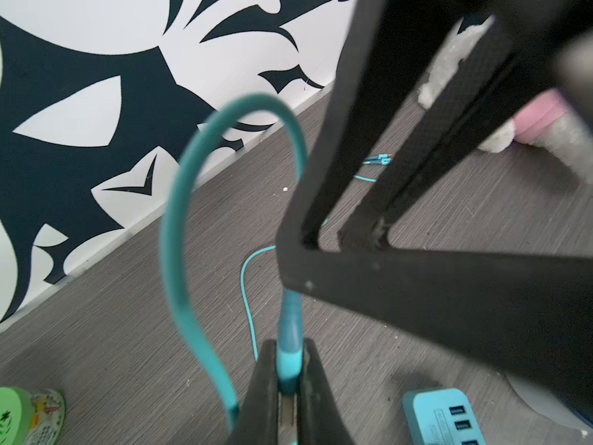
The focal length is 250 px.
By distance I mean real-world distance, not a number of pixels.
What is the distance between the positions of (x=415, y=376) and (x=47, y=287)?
49.3 centimetres

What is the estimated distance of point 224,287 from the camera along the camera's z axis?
32.2cm

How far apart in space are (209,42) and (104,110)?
0.527 feet

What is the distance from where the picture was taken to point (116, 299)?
0.32 meters

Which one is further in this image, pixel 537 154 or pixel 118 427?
pixel 537 154

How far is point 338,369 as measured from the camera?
27.3 centimetres

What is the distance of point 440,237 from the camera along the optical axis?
34.6 cm

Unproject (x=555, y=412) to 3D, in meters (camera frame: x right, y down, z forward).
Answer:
(0.222, 0.154, 0.232)

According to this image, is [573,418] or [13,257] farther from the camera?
[13,257]

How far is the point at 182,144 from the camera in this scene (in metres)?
0.39

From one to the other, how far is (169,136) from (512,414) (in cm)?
50.5

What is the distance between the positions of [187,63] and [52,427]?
1.368 feet

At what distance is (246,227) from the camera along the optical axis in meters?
0.36

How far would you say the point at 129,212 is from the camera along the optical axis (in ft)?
1.25

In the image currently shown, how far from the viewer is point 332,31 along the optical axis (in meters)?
0.48

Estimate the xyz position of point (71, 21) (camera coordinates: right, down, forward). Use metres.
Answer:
(-0.221, -0.184, 0.227)

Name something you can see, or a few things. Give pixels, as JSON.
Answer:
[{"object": "teal cable", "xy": [171, 230]}]
